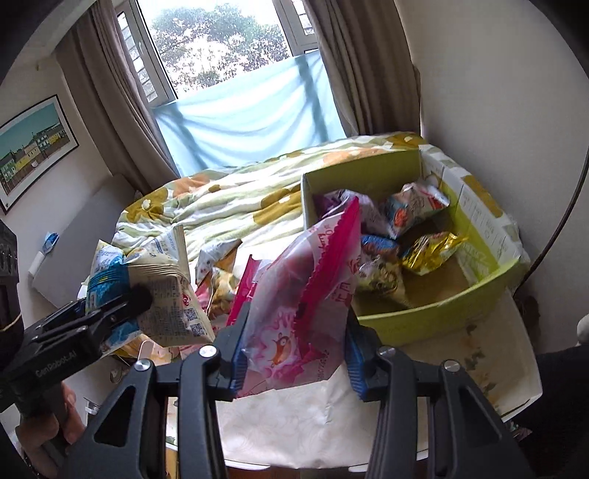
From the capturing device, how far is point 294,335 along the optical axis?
8.8cm

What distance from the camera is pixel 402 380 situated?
0.060m

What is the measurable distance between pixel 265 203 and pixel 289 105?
0.862 m

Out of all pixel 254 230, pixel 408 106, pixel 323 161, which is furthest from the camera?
pixel 408 106

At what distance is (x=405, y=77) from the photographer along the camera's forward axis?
967 mm

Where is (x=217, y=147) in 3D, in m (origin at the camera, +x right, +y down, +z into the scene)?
(-0.570, -0.761, 1.466)

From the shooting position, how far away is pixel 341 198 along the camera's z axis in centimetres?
37.2

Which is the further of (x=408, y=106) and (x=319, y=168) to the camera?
(x=408, y=106)

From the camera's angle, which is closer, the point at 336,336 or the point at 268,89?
the point at 336,336

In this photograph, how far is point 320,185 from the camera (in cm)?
41.7

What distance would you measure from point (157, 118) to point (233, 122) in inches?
23.43

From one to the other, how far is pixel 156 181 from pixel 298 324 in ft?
5.667

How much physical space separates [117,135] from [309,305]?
178.0cm

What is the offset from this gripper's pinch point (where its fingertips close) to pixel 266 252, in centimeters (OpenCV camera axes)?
(-6.4, -3.4, 35.5)

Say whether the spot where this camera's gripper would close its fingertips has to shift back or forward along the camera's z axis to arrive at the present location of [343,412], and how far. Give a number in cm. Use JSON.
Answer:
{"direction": "forward", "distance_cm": 9.9}

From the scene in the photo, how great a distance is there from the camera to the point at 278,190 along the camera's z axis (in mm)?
968

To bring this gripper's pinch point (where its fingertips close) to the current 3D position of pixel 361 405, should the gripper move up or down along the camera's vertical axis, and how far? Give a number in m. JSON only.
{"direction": "down", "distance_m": 0.158}

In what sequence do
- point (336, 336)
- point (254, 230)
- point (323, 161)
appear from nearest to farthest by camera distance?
point (336, 336)
point (254, 230)
point (323, 161)

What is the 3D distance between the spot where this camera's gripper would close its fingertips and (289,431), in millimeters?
222

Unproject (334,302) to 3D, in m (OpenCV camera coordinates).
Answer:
(0.016, 0.022, 0.093)

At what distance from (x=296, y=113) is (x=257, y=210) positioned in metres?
0.882

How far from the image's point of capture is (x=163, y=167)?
1.314 meters

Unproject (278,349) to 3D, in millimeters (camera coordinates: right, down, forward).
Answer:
(-7, 41, 88)

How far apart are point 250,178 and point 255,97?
2.170 feet

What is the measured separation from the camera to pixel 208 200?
1048 millimetres

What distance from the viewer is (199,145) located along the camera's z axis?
143.5 cm

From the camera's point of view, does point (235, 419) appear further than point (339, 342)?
Yes
